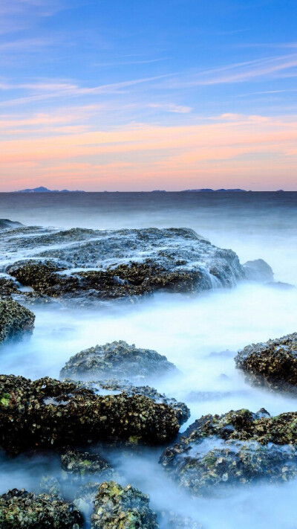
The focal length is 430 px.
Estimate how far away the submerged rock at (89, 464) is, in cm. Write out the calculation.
Endpoints: (61, 467), (112, 468)
True span ~ 37.1 cm
Span in the image = sqrt((112 - 61)**2 + (468 - 467)**2) = 51 px
Depth = focal length * true span / span in the image = 430 * 37.1 / 51 = 312.8 cm
